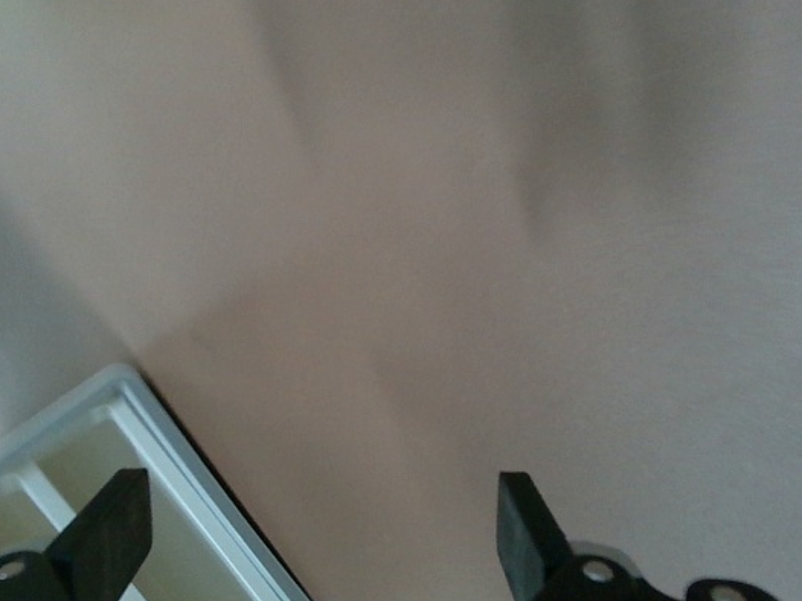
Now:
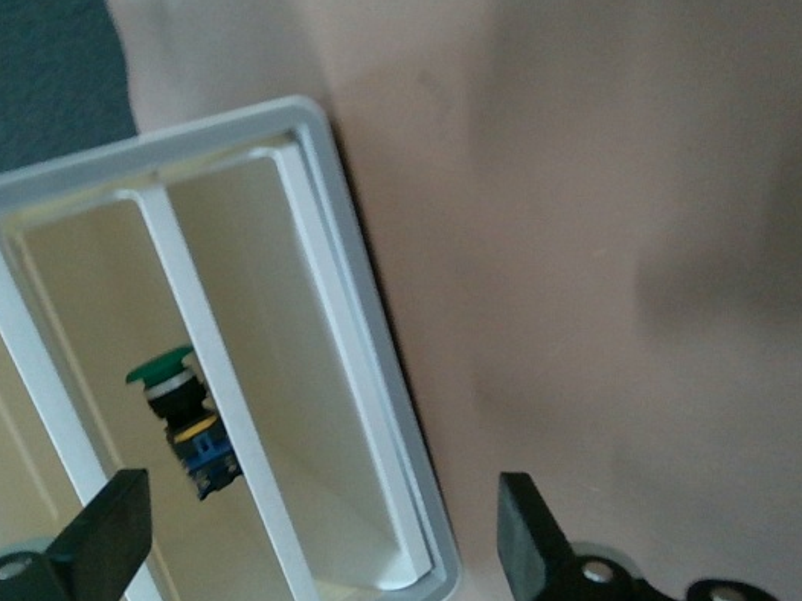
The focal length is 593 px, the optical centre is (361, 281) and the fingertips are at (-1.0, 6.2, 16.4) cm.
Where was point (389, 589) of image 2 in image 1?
out of view
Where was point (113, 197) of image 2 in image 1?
[0, 488]
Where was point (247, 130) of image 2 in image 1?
[86, 402]
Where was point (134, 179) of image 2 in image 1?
[13, 467]
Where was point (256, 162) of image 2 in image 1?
[100, 423]
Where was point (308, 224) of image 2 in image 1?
[155, 457]
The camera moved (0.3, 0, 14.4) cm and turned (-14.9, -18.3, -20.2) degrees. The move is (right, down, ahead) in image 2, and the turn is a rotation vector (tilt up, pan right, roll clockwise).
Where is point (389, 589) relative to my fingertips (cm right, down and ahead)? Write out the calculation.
Match in image 1: out of view, so can't triangulate
Estimated depth ≈ 33.3 cm
Right of the camera ≈ 1.6 cm
Down from the camera ≈ 17.5 cm
From the fingertips = (right, down, depth) - fingertips = (1.6, 17.5, 33.3) - (-1.0, 6.2, 16.4) = (2.6, 11.3, 16.9) cm
Between the fingers? no
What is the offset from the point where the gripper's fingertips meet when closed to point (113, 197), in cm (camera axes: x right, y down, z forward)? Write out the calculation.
Match in image 1: (0, 488)
Lens distortion: small
Corrected for the turn = (0, 488) rotated by (14.9, 18.3, 20.2) degrees = (212, 228)
Shift in x = 212 - 113 = 99 px
Pixels from centre = 212 - 361 = -149 px
Depth = (focal length * move right - pixels from centre * move ahead) / shift = (593 * 0.3 - (-149) * 14.4) / 99 = (177.9 - (-2145.6)) / 99 = 2323.5 / 99 = 23.5 cm
Right of the camera = (x - centre x) * depth / focal length = (113 - 361) * 23.5 / 593 = -9.8 cm
Down from the camera = (y - centre y) * depth / focal length = (197 - 281) * 23.5 / 593 = -3.3 cm
From the fingertips = (right, down, depth) - fingertips = (-9.8, -3.3, 23.5) - (-1.0, 6.2, 16.4) = (-8.8, -9.5, 7.1) cm
Between the fingers? no
